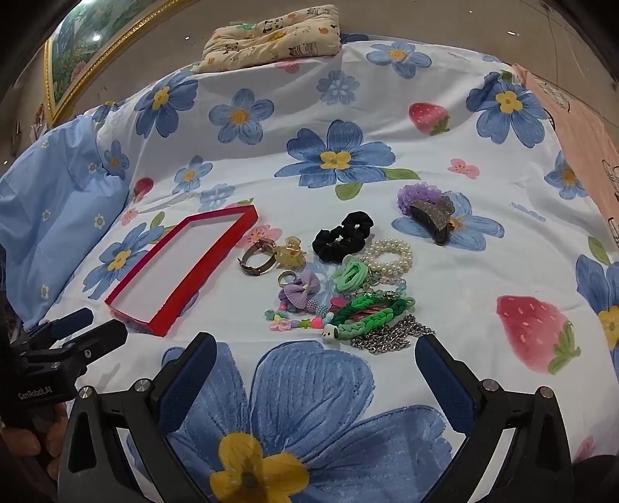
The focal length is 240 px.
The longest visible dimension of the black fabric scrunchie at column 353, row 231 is 8.6 centimeters.
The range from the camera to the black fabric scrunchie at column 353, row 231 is 31.5 centimeters.
